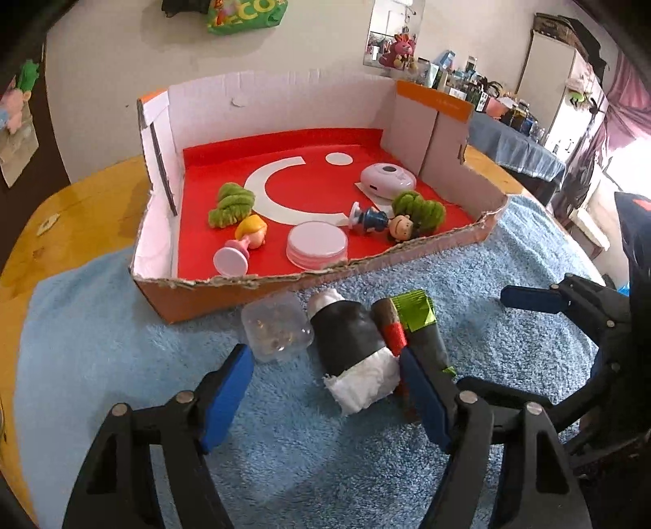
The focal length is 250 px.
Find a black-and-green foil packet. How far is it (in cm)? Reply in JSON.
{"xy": [419, 326], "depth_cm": 13.6}
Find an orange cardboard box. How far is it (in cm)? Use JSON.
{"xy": [195, 301], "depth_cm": 11.4}
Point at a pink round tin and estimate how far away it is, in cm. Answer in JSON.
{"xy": [317, 244], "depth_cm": 15.0}
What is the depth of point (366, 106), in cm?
25.3
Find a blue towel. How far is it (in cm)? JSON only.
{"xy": [122, 366], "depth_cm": 10.5}
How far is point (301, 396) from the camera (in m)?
0.114
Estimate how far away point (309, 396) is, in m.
0.115
